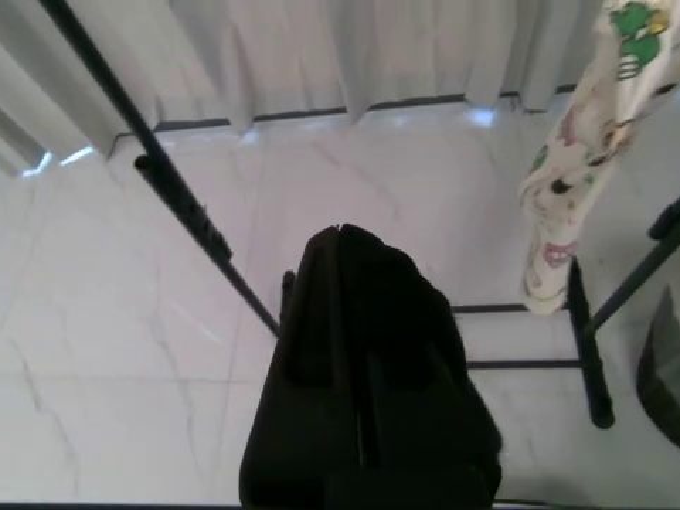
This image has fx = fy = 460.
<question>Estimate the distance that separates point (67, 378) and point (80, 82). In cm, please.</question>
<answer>94.6</answer>
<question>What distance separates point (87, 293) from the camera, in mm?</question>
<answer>1361</answer>
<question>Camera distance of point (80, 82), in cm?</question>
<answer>144.2</answer>
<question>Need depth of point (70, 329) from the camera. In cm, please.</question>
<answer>131.1</answer>
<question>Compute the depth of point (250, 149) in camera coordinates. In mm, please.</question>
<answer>1549</answer>
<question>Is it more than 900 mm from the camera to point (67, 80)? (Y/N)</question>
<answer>Y</answer>
